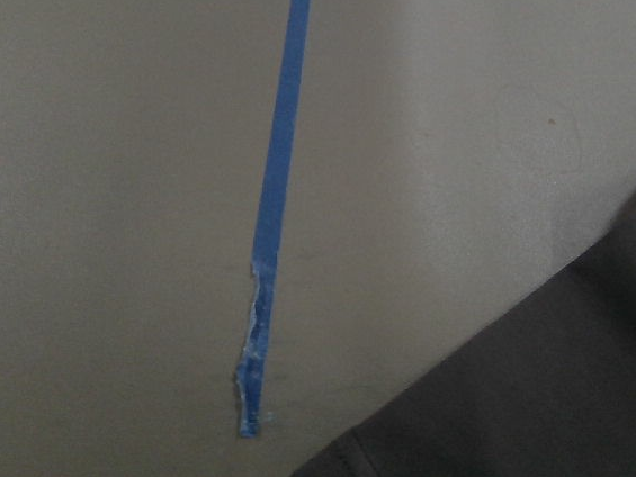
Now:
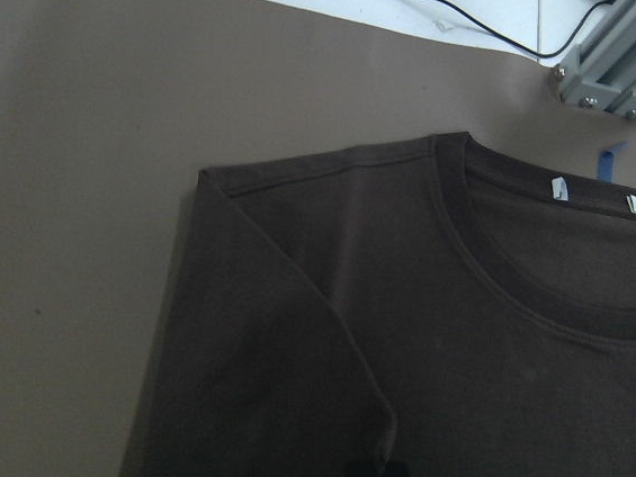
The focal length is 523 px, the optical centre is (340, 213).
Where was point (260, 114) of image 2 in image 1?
out of view
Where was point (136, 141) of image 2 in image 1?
[555, 137]
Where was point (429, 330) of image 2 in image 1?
out of view
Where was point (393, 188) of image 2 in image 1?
out of view
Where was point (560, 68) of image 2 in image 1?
out of view
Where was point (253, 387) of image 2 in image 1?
out of view
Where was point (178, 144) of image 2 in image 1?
[602, 135]
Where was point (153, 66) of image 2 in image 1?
[527, 55]
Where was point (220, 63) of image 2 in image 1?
[593, 43]
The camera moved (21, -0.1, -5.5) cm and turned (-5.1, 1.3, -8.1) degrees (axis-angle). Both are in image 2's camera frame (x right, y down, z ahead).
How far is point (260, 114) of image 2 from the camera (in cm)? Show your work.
Same point in image 1: out of view, so can't triangulate
Estimated depth ≈ 30.8 cm
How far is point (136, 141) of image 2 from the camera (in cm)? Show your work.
Same point in image 1: (555, 137)
Lens distortion: small
With the camera's turn undone = (555, 137) rotated by (5.1, -1.3, 8.1) degrees = (556, 120)
Disparity in x = 556 − 136 = 420 px
Pixels from centre = 556 − 340 = 216 px
Depth = (focal length × move right − pixels from centre × move ahead) ÷ disparity = (523 × 21 − 216 × (-5.5)) ÷ 420 = (10983 − (-1188)) ÷ 420 = 12171 ÷ 420 = 29.0 cm
